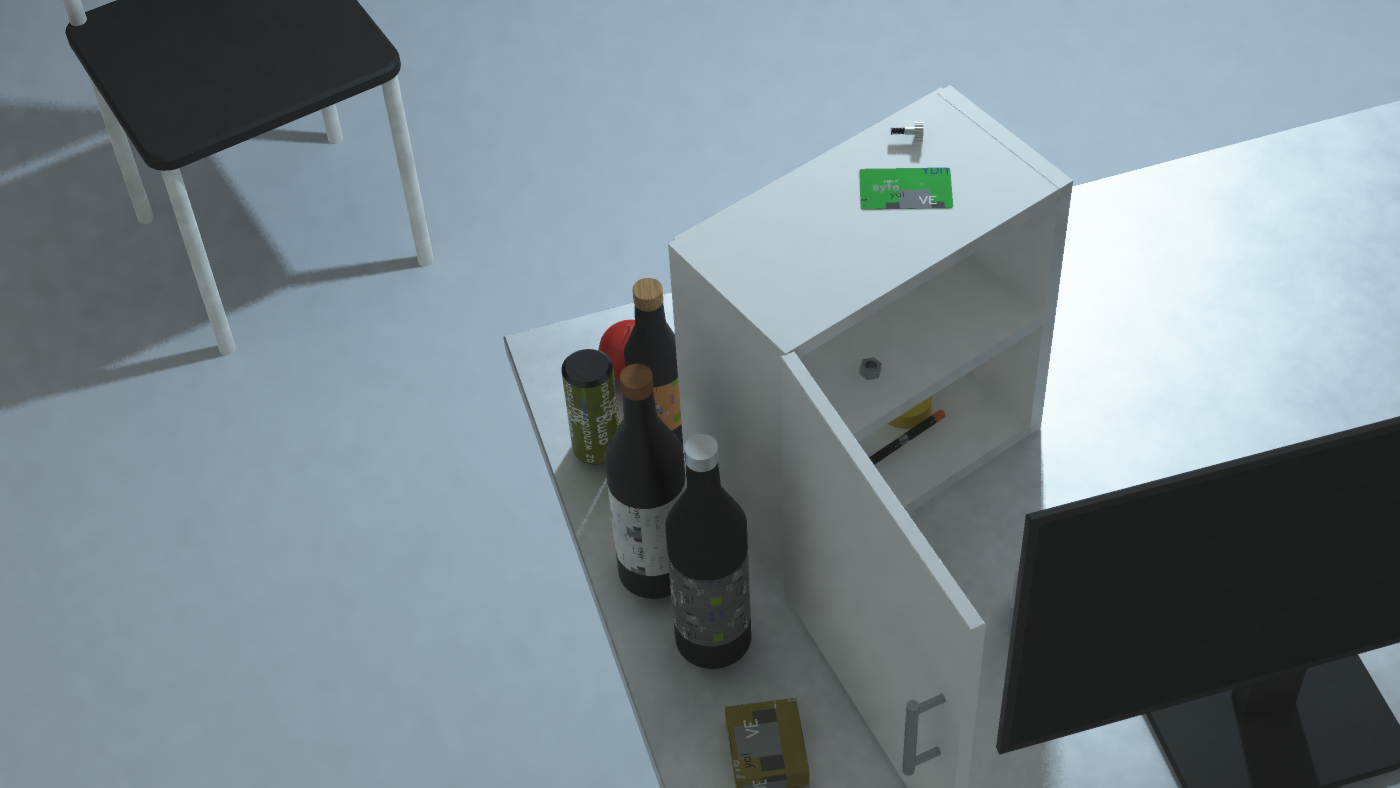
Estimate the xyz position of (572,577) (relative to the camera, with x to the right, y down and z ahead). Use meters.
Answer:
(-0.198, 0.285, 3.246)

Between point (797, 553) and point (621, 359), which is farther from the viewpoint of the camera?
point (621, 359)

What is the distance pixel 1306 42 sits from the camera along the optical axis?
3.984 m

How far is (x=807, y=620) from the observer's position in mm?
2069

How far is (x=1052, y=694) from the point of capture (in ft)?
6.003

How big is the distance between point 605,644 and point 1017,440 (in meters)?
1.104

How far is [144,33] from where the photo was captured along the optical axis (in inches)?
134.81

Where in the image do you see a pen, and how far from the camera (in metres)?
[907, 436], 2.206 metres

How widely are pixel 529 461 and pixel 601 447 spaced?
1.206 metres

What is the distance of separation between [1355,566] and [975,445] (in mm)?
490

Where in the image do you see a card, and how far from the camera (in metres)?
(905, 188), 1.965 metres

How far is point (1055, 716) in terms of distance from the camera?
6.105 ft

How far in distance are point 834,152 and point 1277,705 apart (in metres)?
0.675

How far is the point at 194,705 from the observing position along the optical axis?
312.3 centimetres

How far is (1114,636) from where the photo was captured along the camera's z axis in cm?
178.6

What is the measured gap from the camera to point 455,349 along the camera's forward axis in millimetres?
3565

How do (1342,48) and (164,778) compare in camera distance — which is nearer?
(164,778)

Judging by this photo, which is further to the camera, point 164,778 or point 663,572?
point 164,778

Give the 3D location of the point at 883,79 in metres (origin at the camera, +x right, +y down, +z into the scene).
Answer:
(0.348, -0.596, 3.966)
